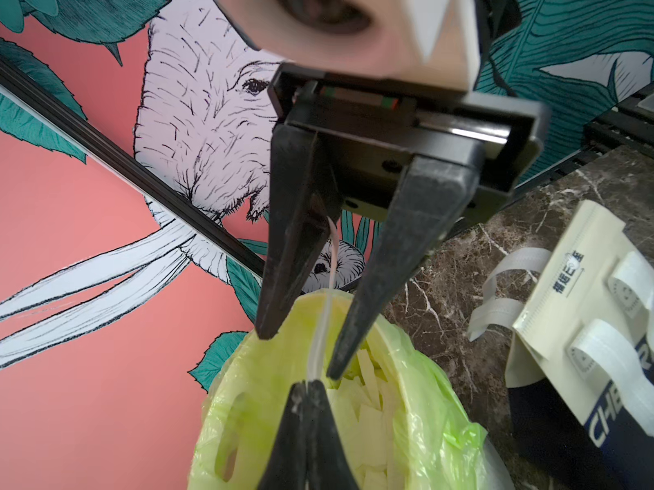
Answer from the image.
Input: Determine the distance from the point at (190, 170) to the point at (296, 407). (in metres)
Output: 0.614 m
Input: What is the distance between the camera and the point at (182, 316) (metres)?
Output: 0.529 m
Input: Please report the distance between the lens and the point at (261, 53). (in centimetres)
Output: 44.7 cm
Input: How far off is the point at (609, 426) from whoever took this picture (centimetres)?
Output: 21.9 cm
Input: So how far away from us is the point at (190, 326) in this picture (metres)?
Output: 0.536 m
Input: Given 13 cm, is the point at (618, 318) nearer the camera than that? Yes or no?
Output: no
